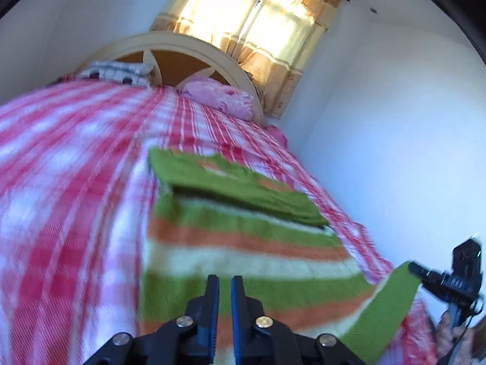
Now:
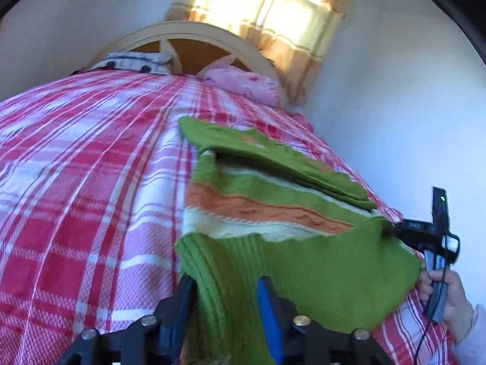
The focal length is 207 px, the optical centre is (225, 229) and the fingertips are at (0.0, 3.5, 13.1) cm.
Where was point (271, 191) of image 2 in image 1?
[216, 221]
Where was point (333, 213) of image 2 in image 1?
[275, 236]
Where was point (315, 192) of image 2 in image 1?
[261, 216]
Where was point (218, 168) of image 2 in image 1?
[174, 202]
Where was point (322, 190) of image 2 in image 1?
[269, 212]
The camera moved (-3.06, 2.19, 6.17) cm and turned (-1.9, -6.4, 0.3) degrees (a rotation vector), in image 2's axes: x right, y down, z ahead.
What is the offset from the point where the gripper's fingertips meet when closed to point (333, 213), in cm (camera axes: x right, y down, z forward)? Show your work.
Match in image 1: (275, 236)
Lens distortion: too large to triangulate
Estimated depth ≈ 27.0 cm
Right of the camera ≈ 15.6 cm
Down from the camera ≈ -2.4 cm
From the fingertips = (right, down, depth) - fingertips = (15.6, -2.4, 27.0) - (0.0, 3.5, 13.1) = (15.6, -5.9, 13.9) cm
If I closed now, would that point be between the fingertips? no
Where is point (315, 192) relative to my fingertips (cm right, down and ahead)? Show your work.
Match in image 1: (261, 216)
Lens distortion: too large to triangulate
Estimated depth ≈ 29.8 cm
Right of the camera ≈ 14.0 cm
Down from the camera ≈ -5.8 cm
From the fingertips = (right, down, depth) - fingertips = (14.0, -5.8, 29.8) - (0.0, 3.5, 13.1) = (14.0, -9.3, 16.7) cm
If I closed now, would that point be between the fingertips? no
